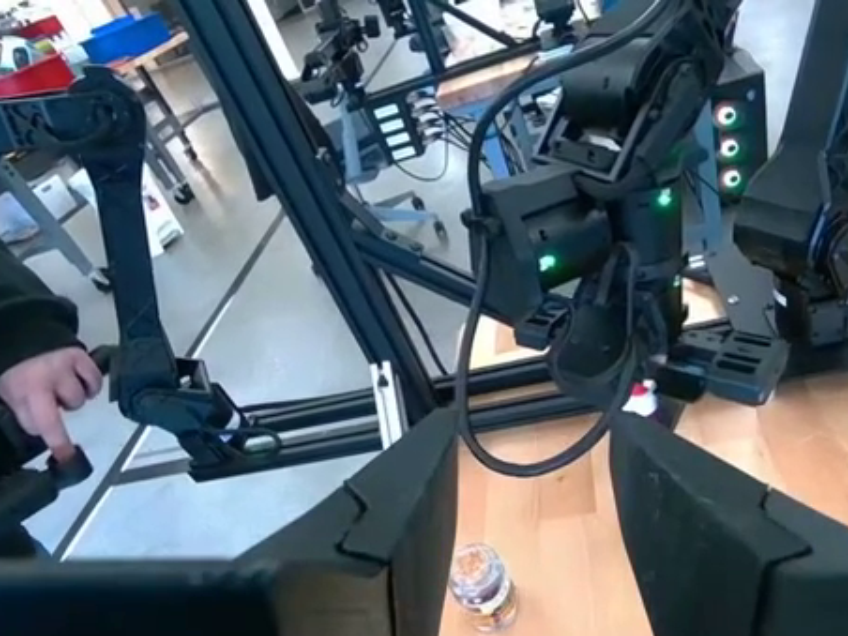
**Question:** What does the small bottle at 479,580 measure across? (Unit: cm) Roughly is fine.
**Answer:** 4 centimetres

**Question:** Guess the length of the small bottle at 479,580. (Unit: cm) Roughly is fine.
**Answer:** 6 centimetres

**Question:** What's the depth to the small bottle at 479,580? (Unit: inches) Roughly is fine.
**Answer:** 16 inches

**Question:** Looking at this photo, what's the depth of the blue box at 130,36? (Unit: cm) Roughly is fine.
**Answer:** 423 centimetres

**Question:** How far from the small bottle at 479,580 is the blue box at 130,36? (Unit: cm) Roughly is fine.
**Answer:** 507 centimetres

